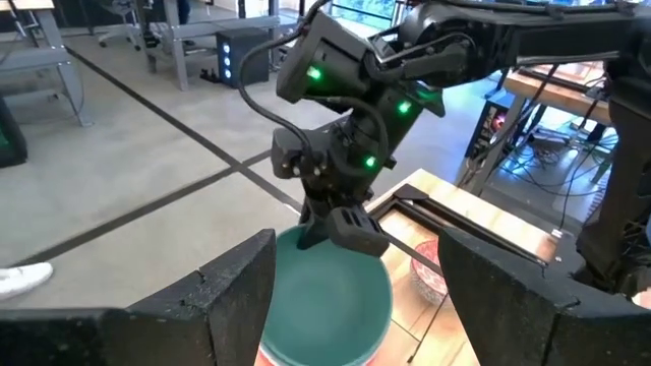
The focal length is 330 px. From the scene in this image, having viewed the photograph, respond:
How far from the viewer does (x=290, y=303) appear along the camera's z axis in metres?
0.376

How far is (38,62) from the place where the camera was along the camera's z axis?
177.6 cm

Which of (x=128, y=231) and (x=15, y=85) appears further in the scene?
(x=15, y=85)

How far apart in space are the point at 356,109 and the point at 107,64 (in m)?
3.825

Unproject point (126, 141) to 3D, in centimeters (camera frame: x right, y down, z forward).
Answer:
(-135.1, -29.9, 218.8)

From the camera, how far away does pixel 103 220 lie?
5.245 ft

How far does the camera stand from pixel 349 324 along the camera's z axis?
0.371m

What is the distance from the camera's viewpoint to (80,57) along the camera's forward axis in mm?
3143

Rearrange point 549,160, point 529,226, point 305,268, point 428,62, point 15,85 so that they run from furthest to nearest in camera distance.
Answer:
point 549,160 → point 15,85 → point 529,226 → point 305,268 → point 428,62

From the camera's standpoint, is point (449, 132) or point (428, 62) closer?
point (428, 62)

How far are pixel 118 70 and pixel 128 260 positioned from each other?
8.292 feet

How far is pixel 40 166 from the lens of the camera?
1871 millimetres

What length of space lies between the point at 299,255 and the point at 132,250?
4.589 feet

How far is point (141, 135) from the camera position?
89.42 inches

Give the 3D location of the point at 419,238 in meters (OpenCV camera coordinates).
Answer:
(0.181, 0.104, 0.656)

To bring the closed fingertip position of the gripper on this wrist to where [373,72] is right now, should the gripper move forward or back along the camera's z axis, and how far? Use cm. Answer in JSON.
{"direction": "forward", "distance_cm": 15.3}

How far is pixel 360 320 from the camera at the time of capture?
0.372 meters

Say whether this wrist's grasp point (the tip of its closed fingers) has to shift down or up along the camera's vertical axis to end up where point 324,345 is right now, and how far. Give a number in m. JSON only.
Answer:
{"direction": "down", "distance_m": 0.152}

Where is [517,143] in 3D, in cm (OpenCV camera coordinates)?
(146.0, -33.0, 253.2)

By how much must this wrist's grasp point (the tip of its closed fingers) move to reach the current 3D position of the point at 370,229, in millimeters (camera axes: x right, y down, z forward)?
(27, 19, 182)

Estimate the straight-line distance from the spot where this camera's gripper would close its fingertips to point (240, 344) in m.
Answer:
0.049

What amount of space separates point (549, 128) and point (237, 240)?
2425 millimetres

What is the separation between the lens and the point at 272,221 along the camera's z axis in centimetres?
172.9

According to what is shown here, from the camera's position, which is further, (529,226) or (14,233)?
(14,233)

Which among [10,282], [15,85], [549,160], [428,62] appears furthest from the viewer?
[549,160]

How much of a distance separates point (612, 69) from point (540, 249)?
17.39 inches

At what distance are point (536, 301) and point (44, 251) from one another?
6.170 ft
